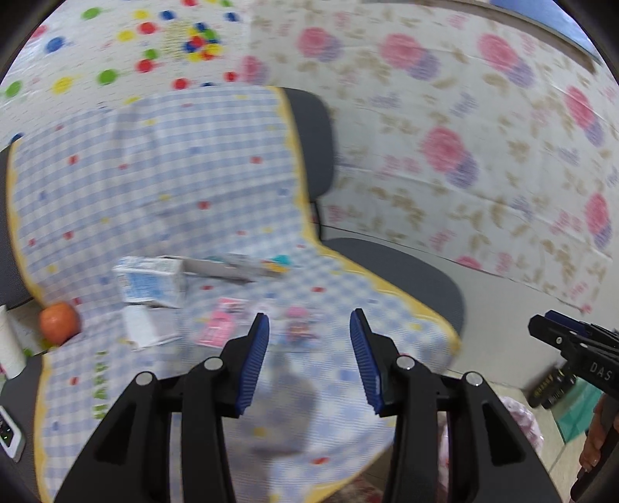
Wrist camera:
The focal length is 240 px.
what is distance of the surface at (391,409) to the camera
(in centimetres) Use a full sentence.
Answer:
From where the picture was taken, the surface at (391,409) is about 6.1 cm away.
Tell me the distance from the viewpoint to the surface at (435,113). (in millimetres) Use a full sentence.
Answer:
From the viewpoint of this photo, the surface at (435,113) is 422 mm away.
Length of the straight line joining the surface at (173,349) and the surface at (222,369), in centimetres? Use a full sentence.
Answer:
Measured point to point, the surface at (173,349) and the surface at (222,369) are 22.0 cm apart.
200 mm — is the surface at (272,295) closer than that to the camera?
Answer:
No.
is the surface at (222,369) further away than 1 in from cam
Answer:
Yes.
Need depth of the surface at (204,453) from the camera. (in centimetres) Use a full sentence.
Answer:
From where the picture was taken, the surface at (204,453) is about 3.9 cm away.
